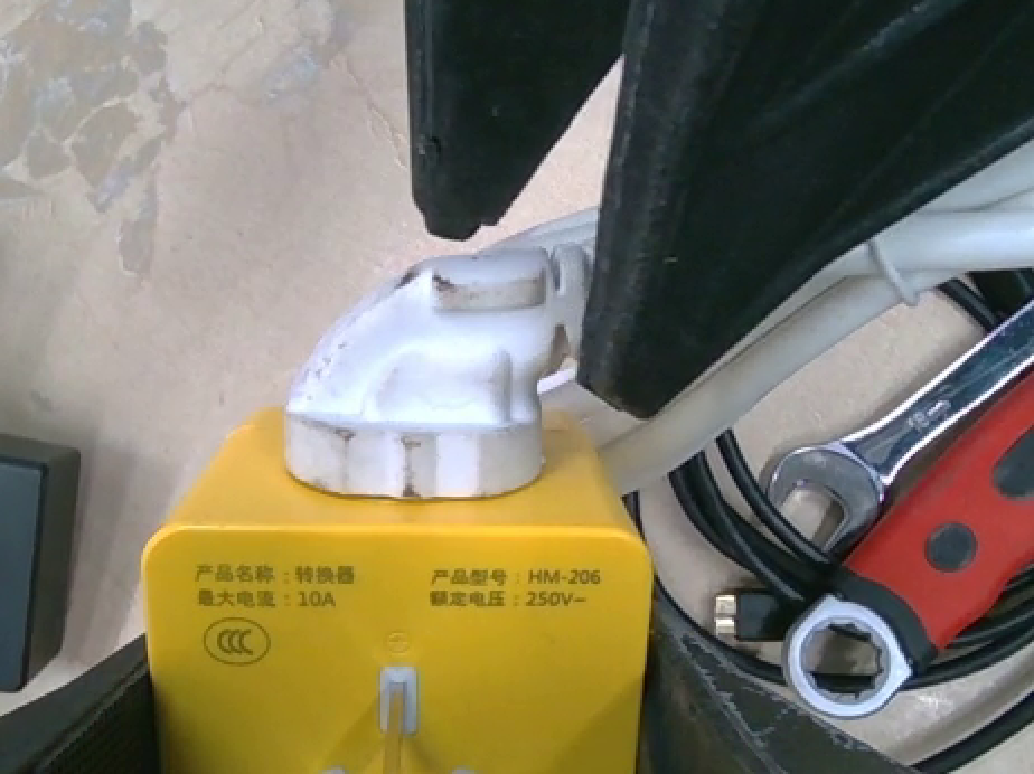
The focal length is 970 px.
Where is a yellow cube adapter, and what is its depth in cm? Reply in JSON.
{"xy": [399, 640], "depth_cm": 11.2}
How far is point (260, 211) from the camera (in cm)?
32.2
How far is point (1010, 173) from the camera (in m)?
0.108
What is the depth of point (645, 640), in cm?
11.3
